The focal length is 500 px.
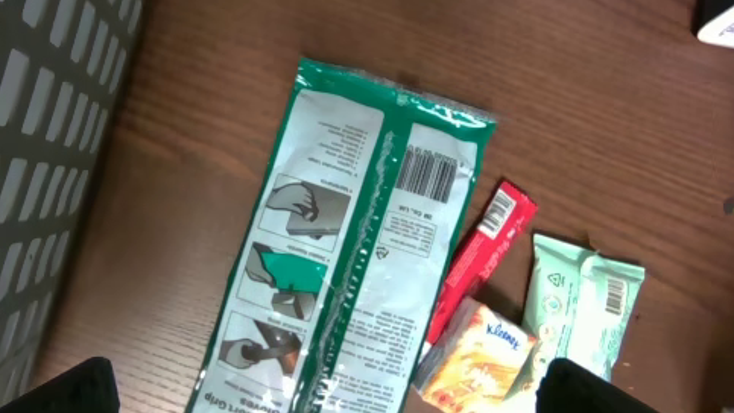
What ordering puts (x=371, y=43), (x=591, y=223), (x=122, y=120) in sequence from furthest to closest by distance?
(x=591, y=223) → (x=371, y=43) → (x=122, y=120)

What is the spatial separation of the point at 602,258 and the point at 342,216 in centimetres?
18.9

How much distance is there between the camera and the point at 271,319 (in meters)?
0.314

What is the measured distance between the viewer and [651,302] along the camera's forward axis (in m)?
0.379

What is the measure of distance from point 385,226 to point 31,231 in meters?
0.200

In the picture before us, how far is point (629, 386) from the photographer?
376 mm

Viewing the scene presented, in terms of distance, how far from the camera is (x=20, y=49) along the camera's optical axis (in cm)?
15.7

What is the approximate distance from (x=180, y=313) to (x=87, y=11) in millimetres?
197

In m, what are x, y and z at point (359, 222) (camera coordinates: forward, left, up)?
(0.324, 0.006, -0.010)

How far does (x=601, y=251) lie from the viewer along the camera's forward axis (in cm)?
37.3

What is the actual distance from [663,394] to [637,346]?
0.041 metres

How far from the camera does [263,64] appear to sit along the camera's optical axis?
33.5 centimetres

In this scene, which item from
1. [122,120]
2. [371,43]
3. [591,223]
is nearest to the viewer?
[122,120]

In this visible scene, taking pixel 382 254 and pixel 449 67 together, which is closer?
pixel 382 254

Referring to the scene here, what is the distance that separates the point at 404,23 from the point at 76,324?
305 mm

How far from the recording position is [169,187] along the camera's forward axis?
0.323 m

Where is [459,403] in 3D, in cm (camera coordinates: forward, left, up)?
(32.2, -5.9, -12.7)

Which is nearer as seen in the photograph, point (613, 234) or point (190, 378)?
point (190, 378)

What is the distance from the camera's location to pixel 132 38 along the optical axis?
11.30 inches

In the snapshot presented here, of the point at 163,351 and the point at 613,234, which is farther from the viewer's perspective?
the point at 613,234

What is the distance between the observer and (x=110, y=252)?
1.036ft

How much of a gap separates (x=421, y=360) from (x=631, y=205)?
0.635 feet

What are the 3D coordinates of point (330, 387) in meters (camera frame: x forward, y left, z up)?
(0.318, 0.024, -0.118)
